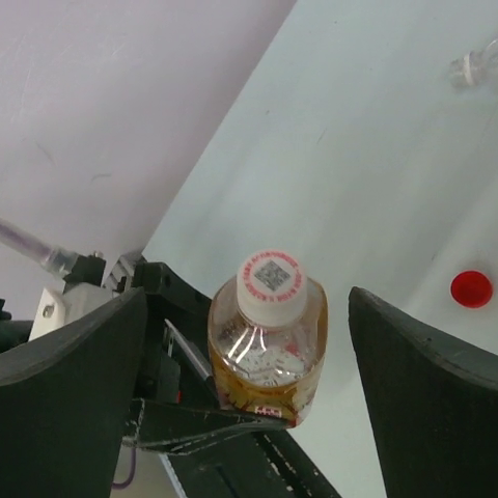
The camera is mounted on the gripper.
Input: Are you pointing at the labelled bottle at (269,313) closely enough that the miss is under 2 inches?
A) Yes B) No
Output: A) Yes
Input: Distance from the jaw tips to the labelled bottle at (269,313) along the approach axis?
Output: 0.2 inches
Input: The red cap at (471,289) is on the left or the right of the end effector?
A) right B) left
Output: A) right
